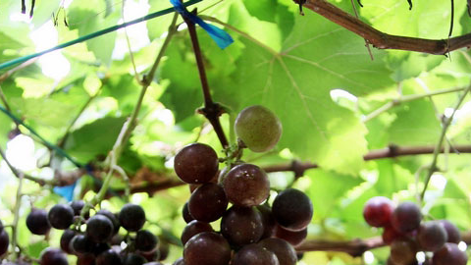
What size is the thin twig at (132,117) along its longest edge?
0.129 meters
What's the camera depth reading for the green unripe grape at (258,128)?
0.467 meters
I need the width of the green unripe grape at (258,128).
0.021 meters
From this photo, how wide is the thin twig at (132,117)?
0.004 meters
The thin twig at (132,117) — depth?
0.581 meters
